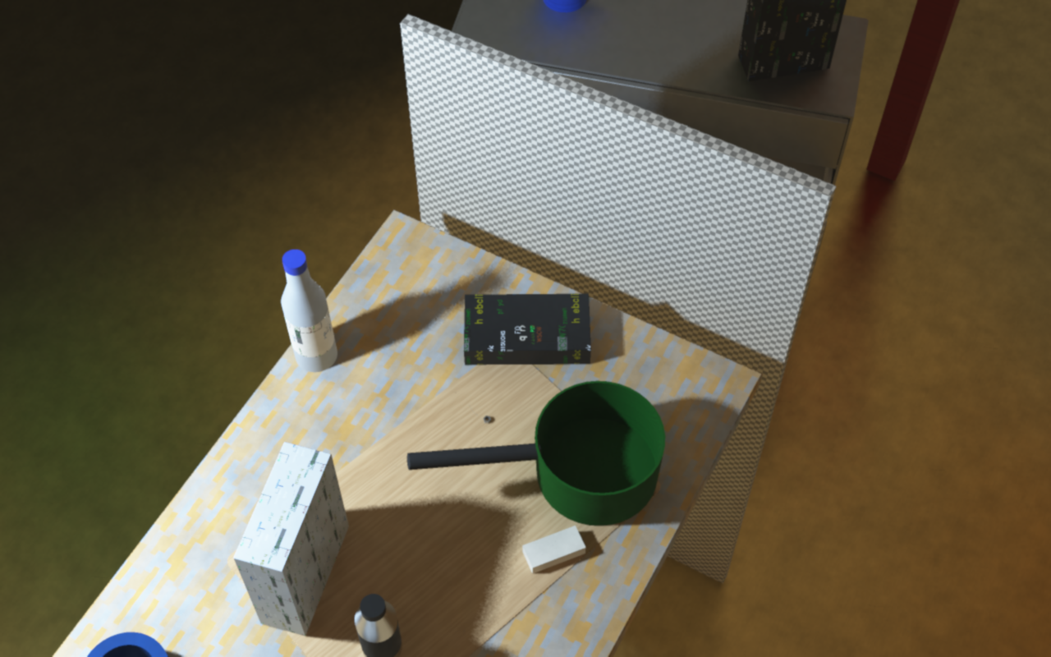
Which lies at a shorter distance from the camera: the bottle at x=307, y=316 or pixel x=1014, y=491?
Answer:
bottle at x=307, y=316
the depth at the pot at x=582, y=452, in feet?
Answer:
6.4
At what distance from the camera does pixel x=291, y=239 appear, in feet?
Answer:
10.7
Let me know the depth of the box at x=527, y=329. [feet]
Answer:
6.6
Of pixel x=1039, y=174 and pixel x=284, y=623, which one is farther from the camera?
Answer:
pixel x=1039, y=174
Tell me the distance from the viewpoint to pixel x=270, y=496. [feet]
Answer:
5.5
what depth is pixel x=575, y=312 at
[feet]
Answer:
6.7
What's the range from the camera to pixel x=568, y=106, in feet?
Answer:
6.3
